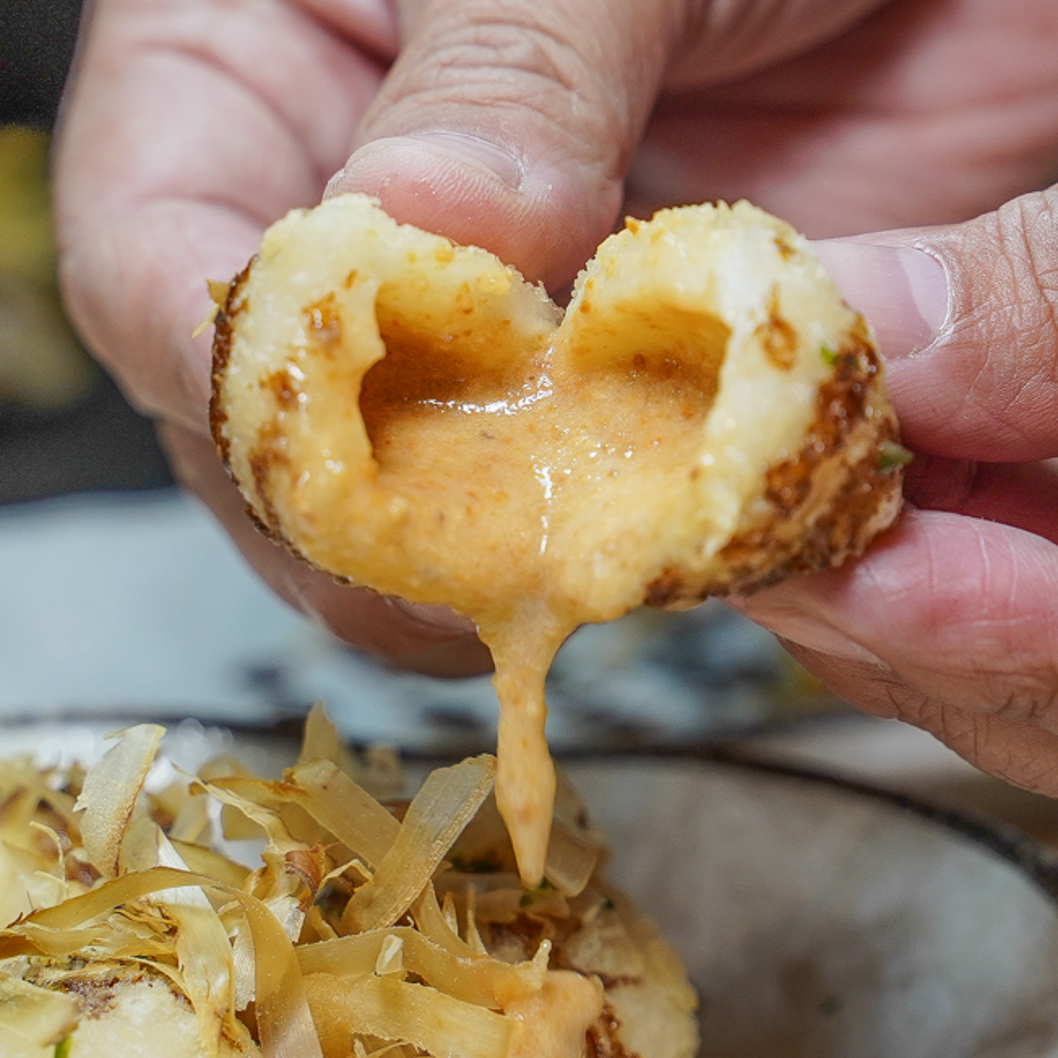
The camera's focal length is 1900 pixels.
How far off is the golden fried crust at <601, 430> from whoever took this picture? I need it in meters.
0.16 m
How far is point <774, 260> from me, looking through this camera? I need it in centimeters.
15 cm
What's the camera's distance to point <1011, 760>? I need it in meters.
0.19 m
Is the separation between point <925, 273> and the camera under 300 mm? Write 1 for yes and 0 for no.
1
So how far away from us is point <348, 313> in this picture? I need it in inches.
6 in
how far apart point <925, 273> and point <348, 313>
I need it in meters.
0.05 m
